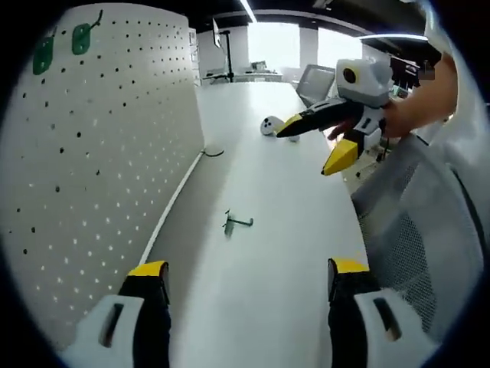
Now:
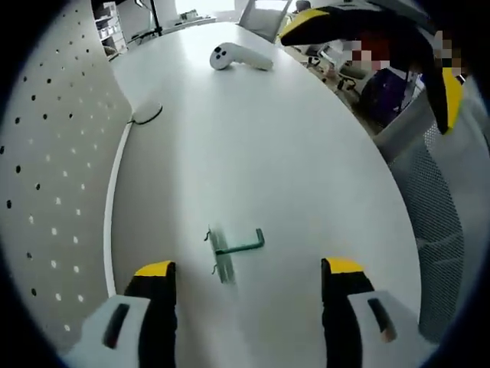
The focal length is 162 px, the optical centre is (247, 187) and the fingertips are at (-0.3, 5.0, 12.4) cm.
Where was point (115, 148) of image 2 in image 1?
[187, 167]
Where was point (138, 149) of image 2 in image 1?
[202, 172]
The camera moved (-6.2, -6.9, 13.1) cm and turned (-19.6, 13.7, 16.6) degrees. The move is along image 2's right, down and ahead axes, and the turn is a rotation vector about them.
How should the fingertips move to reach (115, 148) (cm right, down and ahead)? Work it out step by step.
In image 1: (187, 167)
Lens distortion: too large to triangulate
Depth ≈ 15.9 cm
Right of the camera ≈ -17.5 cm
Down from the camera ≈ -5.2 cm
From the fingertips = (right, down, depth) - fingertips = (-17.5, -5.2, 15.9) - (-0.3, 5.0, 12.4) = (-17.2, -10.2, 3.5) cm
Would closing now pinch that exact spot? no
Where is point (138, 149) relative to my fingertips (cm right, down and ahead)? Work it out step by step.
In image 1: (202, 172)
Lens distortion: too large to triangulate
Depth ≈ 17.4 cm
Right of the camera ≈ -14.3 cm
Down from the camera ≈ -5.0 cm
From the fingertips = (right, down, depth) - fingertips = (-14.3, -5.0, 17.4) - (-0.3, 5.0, 12.4) = (-14.0, -10.0, 5.0) cm
Would closing now pinch that exact spot? no
